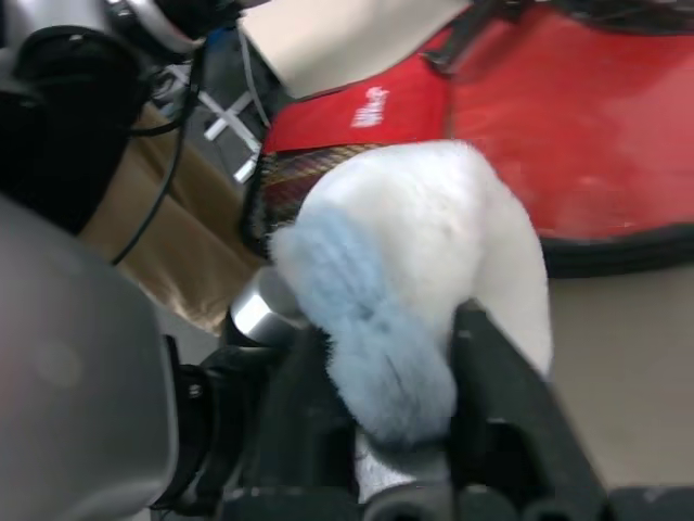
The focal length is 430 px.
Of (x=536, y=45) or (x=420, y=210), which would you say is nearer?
(x=420, y=210)

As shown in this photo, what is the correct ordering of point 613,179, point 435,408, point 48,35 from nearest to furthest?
1. point 435,408
2. point 613,179
3. point 48,35

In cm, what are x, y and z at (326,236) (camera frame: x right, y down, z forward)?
(-0.2, -0.4, 6.8)

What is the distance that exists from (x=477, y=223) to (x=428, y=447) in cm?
4.4

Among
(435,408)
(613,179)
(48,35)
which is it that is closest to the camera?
(435,408)

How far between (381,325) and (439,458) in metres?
0.022

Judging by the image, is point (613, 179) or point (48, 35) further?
point (48, 35)

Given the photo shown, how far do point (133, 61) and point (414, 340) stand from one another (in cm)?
28.3

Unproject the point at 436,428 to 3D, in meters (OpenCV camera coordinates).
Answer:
(0.014, 0.024, 0.061)

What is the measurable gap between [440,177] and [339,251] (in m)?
0.032

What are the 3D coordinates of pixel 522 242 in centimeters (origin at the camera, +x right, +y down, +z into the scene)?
(4.3, -0.4, 10.1)

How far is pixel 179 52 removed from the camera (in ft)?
0.898

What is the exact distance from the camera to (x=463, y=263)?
3.15 inches

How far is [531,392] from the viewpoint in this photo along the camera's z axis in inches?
2.46

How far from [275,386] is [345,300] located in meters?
0.016

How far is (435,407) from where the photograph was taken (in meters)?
0.060

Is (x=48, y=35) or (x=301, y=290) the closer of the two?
(x=301, y=290)

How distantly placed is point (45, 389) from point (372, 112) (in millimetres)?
200

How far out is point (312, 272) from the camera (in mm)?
66

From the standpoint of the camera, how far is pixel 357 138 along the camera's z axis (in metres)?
0.236

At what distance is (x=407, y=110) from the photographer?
0.228m

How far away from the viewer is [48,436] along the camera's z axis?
0.146 meters

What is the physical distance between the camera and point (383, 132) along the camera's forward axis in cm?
22.8
